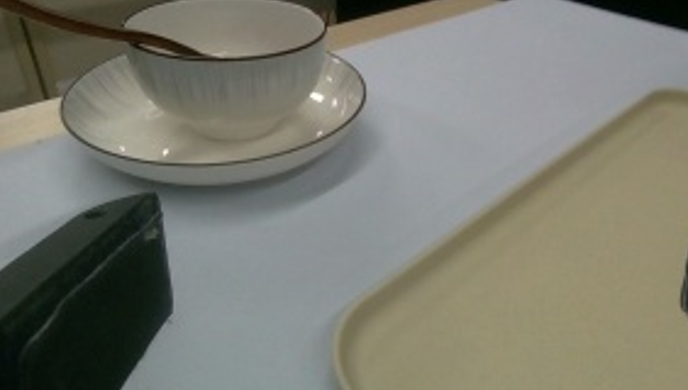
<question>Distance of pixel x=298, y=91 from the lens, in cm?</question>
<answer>I'd say 30.1 cm.</answer>
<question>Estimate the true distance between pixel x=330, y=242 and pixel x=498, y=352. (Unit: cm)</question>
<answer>The distance is about 9.8 cm.</answer>
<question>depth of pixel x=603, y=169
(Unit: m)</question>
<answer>Looks like 0.321 m.</answer>
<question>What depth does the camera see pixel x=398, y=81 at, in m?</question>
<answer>I'd estimate 0.427 m.</answer>
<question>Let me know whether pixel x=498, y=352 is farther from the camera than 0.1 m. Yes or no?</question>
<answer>Yes.</answer>
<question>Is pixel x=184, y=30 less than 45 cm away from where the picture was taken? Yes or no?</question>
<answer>Yes.</answer>
